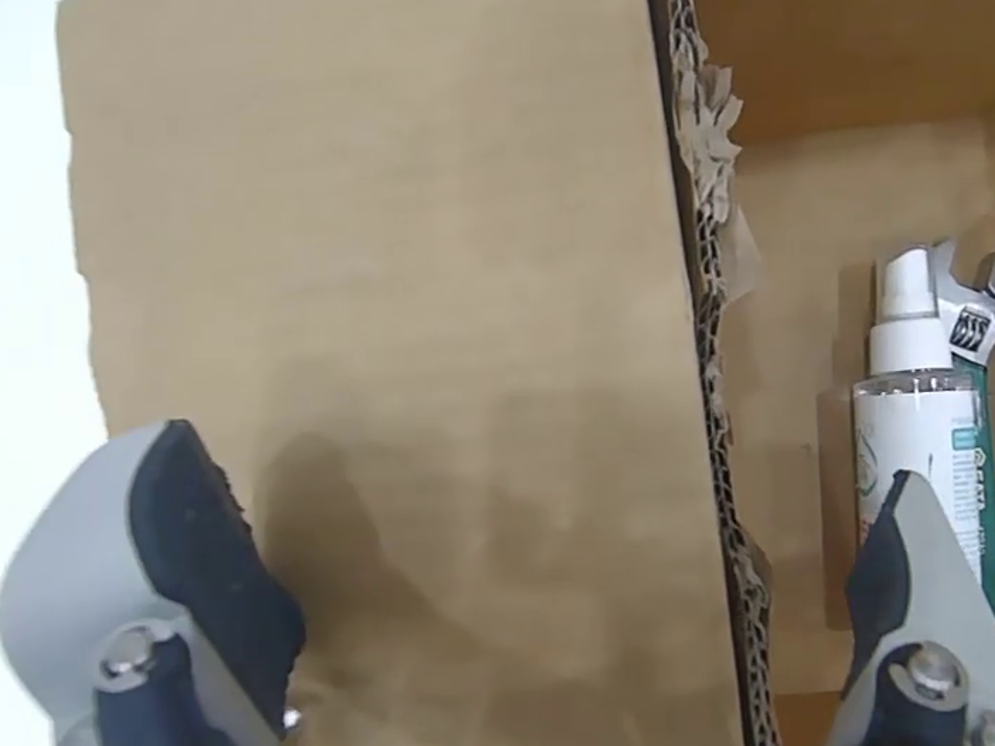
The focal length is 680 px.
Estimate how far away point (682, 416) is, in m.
0.116
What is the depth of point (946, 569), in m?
0.096
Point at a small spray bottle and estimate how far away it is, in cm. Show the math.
Position in the image: (917, 404)
Opposite edges: (854, 417), (978, 411)
Span in pixels = √((978 − 854)² + (417 − 411)²) = 124 px
Real span ≈ 4.0 cm
Depth = focal length × real span / span in pixels = 680 × 4.0 / 124 = 21.9 cm
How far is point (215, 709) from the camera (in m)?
0.078
